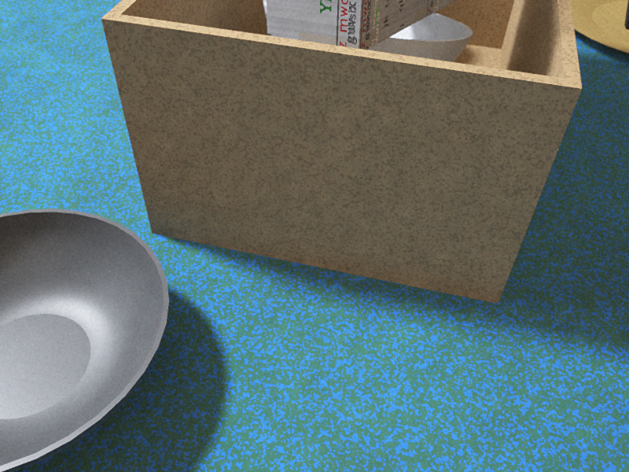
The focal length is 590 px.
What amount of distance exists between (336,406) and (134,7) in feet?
0.870

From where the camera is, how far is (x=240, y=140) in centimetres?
37.0

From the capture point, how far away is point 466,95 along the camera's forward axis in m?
0.312

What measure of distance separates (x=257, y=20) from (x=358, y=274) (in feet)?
0.967

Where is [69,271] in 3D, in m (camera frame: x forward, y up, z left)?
(0.405, -0.024, 0.167)

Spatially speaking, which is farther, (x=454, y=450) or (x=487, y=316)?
(x=487, y=316)

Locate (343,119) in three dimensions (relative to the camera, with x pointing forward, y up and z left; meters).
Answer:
(0.341, 0.067, -0.017)

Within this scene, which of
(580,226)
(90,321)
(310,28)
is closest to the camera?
(310,28)

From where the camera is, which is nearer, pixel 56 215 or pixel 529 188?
pixel 529 188

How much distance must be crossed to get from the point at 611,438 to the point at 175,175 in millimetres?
317

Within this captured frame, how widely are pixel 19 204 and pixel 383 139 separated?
305 mm

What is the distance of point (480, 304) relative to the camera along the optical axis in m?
0.414

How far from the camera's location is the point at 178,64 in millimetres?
342

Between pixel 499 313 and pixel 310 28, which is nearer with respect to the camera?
pixel 310 28

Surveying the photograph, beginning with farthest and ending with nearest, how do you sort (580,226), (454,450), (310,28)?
(580,226), (310,28), (454,450)

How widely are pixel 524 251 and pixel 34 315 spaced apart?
0.351m

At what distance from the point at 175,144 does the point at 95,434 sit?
18.2cm

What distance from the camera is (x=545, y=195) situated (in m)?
0.498

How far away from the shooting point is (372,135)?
34.4 cm

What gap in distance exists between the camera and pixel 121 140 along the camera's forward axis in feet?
1.760

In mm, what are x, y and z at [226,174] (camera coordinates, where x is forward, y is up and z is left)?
(393, 41, 58)

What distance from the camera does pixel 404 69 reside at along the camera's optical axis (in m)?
0.310

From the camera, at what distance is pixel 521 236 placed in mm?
368
